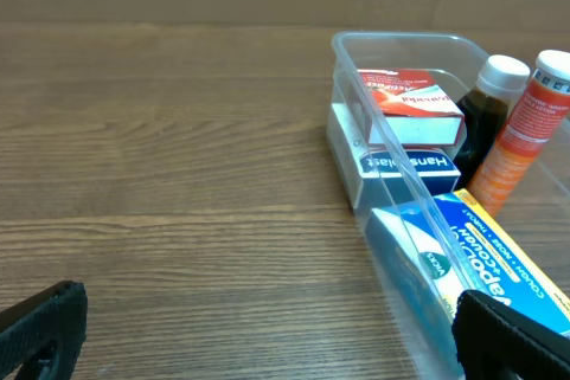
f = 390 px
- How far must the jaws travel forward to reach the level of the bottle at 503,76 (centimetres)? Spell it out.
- twenty centimetres
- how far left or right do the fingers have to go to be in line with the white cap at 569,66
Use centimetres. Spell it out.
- right by seventeen centimetres
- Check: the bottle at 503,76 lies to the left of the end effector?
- no
